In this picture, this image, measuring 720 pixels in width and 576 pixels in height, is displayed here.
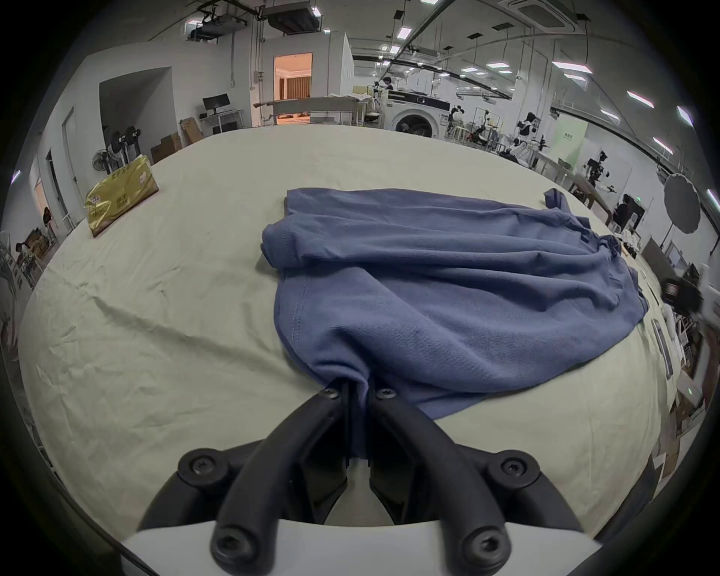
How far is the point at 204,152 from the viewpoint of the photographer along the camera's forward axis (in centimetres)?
42.6

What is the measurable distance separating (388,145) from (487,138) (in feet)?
27.570

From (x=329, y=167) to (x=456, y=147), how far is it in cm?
66.6

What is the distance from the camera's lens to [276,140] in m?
0.458

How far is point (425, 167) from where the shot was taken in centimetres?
35.7

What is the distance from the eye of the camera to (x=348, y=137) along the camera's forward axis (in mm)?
505

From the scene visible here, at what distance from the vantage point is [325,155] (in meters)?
0.346

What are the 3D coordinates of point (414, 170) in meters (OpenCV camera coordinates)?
(0.096, -0.207, 0.329)

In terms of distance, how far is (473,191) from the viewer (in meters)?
0.298

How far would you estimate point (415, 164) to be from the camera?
1.185ft

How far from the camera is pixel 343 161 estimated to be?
0.323 m

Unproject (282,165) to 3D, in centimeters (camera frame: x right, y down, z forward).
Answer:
(-12.7, -20.1, 29.6)

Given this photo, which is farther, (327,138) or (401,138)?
(401,138)

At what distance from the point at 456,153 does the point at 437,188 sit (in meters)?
0.429

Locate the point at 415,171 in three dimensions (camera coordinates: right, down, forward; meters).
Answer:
(0.095, -0.202, 0.324)

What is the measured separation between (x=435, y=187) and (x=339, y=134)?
0.456 m

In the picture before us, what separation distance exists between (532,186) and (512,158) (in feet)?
15.669

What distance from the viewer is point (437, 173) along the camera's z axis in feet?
1.105

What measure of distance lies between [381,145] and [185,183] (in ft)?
1.462
